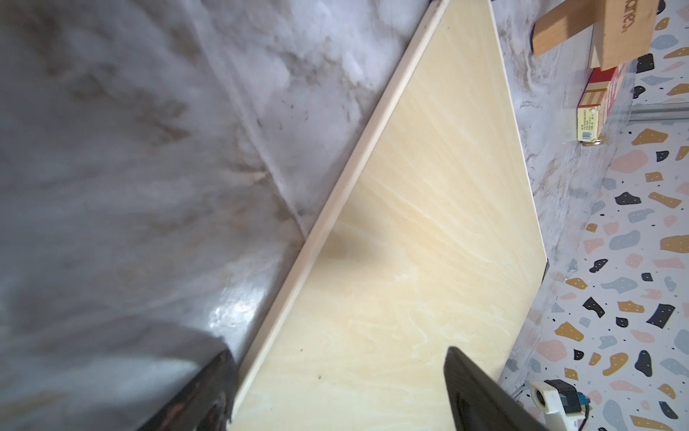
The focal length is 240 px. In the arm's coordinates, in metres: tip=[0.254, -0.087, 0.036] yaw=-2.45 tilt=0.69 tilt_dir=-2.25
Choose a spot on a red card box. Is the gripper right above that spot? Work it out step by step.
Red card box: at (597, 107)
Going straight down, the gripper lands at: (309, 322)
Error right in the picture ≈ 0.388 m
Error up in the picture ≈ 0.100 m
Picture right, in the arm's axes = (cos(yaw), sin(yaw)) = (cos(-2.45), sin(-2.45)) = (-0.770, -0.638)
Picture up, in the arm's axes = (-sin(yaw), cos(yaw)) = (0.638, -0.770)
Move = error right × picture right + error up × picture up = 0.388 × (-0.770, -0.638) + 0.100 × (0.638, -0.770) = (-0.235, -0.325) m
Goal = tip + move = (0.254, -0.087) + (-0.235, -0.325) = (0.019, -0.412) m
Length of the move = √((-0.235)² + (-0.325)²) = 0.401 m
Lined up (within 0.02 m)? 0.401 ≥ 0.02, so no
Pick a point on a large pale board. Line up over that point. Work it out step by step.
Large pale board: at (428, 224)
Going straight down, the gripper lands at: (309, 322)
Error right in the picture ≈ 0.091 m
Error up in the picture ≈ 0.024 m
Picture right, in the arm's axes = (cos(yaw), sin(yaw)) = (cos(-2.45), sin(-2.45)) = (-0.770, -0.638)
Picture up, in the arm's axes = (-sin(yaw), cos(yaw)) = (0.638, -0.770)
Move = error right × picture right + error up × picture up = 0.091 × (-0.770, -0.638) + 0.024 × (0.638, -0.770) = (-0.055, -0.077) m
Goal = tip + move = (0.254, -0.087) + (-0.055, -0.077) = (0.199, -0.164) m
Length of the move = √((-0.055)² + (-0.077)²) = 0.095 m
Lined up already (within 0.02 m)? 0.095 ≥ 0.02, so no
